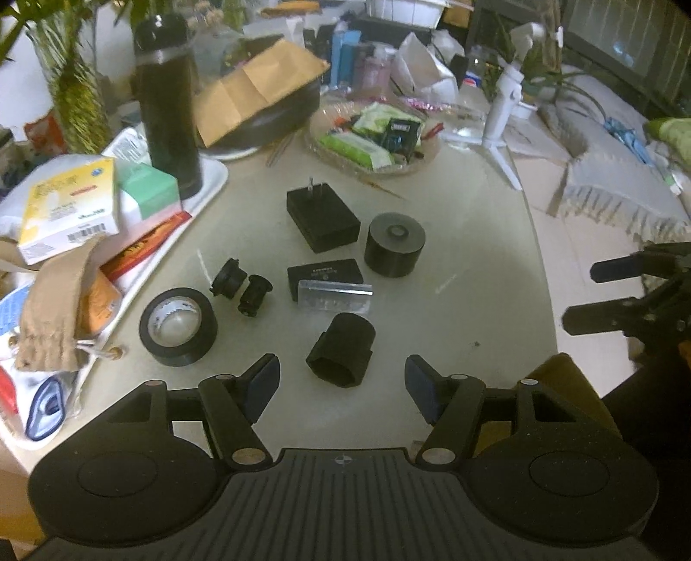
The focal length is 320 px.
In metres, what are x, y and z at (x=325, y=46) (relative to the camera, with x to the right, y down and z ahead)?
(-0.036, -0.540, 0.571)

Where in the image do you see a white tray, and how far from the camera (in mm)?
(213, 181), 386 mm

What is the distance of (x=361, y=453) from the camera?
0.06 meters

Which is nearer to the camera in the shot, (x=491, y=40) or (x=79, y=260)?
(x=79, y=260)

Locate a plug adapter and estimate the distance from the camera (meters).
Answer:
(321, 215), 0.342 meters

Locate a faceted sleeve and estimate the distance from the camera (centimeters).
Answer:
(343, 349), 23.1 centimeters

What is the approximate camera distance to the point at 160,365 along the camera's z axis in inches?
9.59

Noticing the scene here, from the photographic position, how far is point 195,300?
267 millimetres

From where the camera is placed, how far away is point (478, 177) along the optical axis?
1.616 feet

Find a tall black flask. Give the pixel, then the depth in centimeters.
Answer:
(168, 108), 27.7 centimeters

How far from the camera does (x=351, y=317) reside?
0.825 feet

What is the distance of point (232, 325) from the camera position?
27.8cm

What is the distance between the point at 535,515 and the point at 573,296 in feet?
4.07

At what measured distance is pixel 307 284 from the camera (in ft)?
0.90

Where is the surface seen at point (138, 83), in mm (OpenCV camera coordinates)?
(-220, -221, 242)

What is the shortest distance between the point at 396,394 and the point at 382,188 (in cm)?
28.4

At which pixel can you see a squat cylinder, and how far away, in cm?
(394, 244), 30.7 cm

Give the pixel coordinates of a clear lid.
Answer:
(334, 297)

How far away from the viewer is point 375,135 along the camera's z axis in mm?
483

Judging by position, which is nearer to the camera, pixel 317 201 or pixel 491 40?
pixel 317 201

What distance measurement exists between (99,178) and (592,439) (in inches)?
15.28

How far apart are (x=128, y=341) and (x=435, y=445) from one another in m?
0.29
